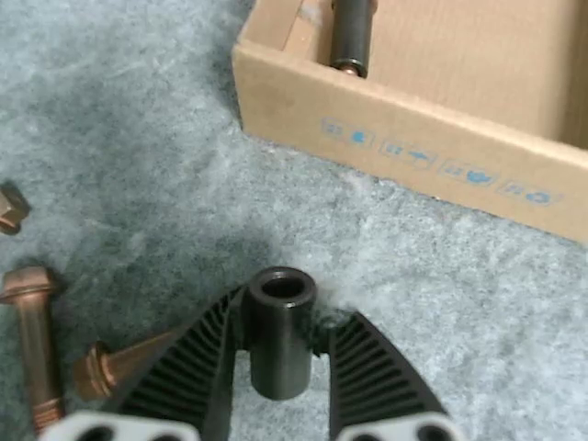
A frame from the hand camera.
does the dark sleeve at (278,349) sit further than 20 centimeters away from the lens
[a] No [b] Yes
[a] No
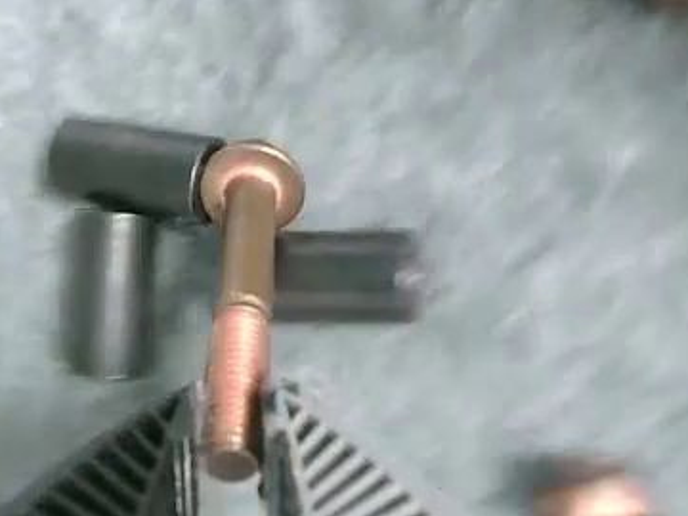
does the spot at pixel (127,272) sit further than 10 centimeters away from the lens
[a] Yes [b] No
[a] Yes
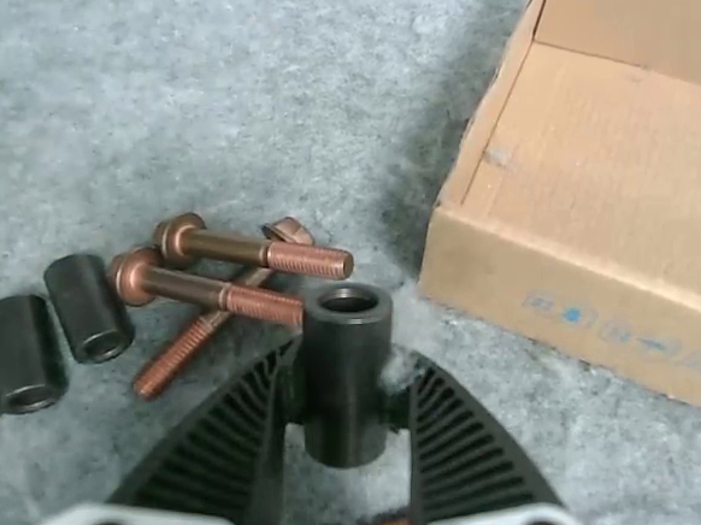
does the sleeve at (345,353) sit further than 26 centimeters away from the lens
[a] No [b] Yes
[a] No
